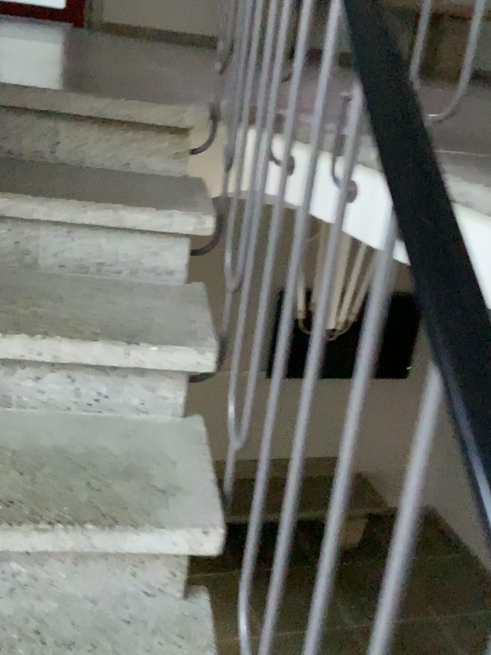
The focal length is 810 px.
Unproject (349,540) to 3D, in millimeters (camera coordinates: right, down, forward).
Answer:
(97, 200, 768)

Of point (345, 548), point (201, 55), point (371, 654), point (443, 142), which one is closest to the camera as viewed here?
point (371, 654)

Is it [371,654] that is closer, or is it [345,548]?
[371,654]

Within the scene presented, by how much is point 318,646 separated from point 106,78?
5.77ft

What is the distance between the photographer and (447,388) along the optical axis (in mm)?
546

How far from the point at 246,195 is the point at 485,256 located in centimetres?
43

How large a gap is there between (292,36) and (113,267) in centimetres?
70

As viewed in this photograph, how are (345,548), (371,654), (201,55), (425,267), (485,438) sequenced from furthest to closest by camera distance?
(201,55), (345,548), (371,654), (425,267), (485,438)

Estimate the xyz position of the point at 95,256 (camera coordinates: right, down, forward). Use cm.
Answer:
(-31, -15, 164)

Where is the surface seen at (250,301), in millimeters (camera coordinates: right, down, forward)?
(7, -38, 1202)

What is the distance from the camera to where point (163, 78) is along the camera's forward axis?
221 centimetres

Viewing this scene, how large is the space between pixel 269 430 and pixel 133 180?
32.6 inches

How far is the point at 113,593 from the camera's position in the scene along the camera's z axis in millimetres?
1266

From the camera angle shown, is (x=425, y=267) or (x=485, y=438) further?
(x=425, y=267)

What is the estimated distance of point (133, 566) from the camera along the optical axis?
1.27 m

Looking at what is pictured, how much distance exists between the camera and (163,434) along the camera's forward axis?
4.70ft

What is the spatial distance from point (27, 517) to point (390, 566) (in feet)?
2.27

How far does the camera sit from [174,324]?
1.50 m

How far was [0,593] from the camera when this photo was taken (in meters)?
1.24

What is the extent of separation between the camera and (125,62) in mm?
2322

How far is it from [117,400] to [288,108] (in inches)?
24.1

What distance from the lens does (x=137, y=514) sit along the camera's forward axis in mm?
1218
